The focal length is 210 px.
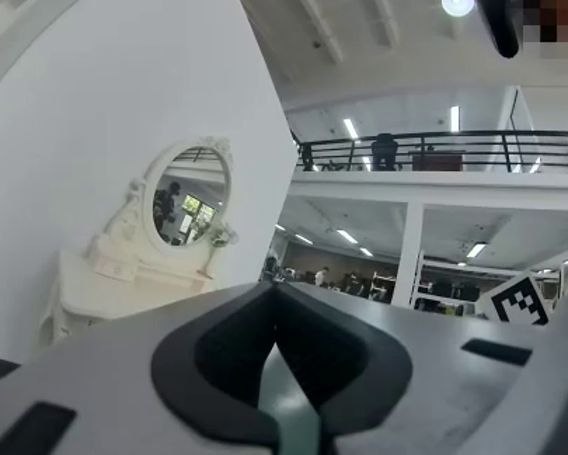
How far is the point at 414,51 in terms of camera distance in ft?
10.598

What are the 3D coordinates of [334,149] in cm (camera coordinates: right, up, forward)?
(100.5, 149.1, 388.0)

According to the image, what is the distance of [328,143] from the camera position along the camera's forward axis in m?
3.945

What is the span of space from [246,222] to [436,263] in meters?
2.754

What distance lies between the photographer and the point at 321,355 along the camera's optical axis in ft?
0.282

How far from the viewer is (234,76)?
105.5 cm

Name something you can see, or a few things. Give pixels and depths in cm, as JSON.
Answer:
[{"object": "table", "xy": [129, 277], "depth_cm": 74.0}]

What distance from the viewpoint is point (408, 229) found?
2759 mm

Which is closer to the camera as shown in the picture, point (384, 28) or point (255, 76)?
point (255, 76)

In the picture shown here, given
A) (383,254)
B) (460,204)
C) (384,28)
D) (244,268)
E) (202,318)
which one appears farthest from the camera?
(383,254)

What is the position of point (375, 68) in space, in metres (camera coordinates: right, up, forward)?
(2.154, 3.495, 3.733)

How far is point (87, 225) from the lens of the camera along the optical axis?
2.050ft

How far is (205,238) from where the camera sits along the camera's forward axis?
3.772 feet

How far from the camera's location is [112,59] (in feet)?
1.663

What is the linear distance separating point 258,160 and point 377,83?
4208mm

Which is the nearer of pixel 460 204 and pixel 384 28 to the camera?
pixel 460 204

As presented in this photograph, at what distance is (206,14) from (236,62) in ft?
1.119

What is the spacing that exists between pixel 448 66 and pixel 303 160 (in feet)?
12.313
